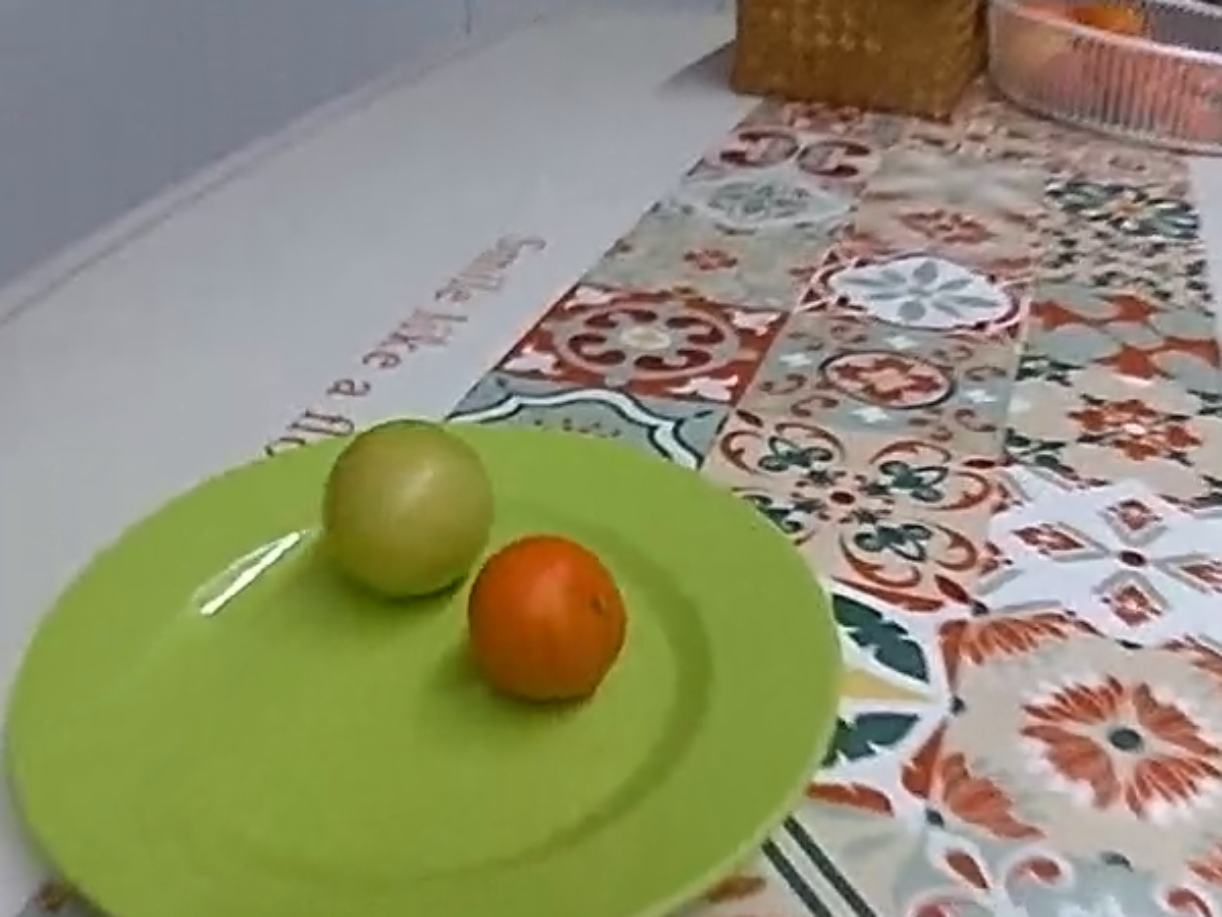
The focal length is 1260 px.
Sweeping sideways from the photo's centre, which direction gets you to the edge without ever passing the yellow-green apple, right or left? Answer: right
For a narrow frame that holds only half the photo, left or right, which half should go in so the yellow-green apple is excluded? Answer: right
